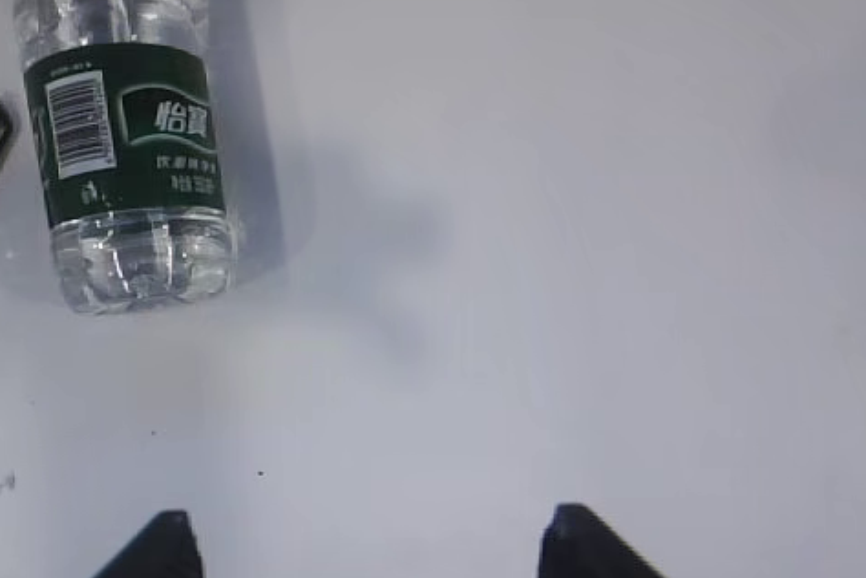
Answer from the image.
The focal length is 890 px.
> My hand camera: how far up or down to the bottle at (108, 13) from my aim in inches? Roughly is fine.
up 2
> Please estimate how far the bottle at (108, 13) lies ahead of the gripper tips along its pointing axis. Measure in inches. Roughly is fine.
8
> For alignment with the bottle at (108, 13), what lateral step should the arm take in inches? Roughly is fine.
left 3
